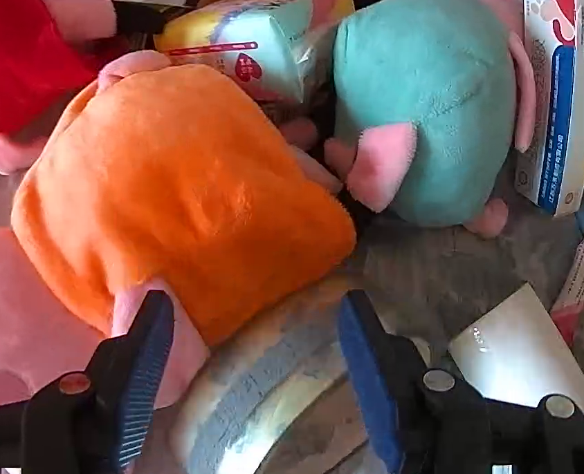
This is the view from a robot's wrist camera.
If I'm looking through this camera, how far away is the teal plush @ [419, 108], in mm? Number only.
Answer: 134
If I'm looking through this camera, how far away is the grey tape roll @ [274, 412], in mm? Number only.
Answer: 113
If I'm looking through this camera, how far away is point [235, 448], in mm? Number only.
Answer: 113
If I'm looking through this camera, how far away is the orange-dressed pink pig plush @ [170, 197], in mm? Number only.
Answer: 122
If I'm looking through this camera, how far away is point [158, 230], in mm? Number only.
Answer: 120
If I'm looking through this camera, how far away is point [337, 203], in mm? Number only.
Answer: 147
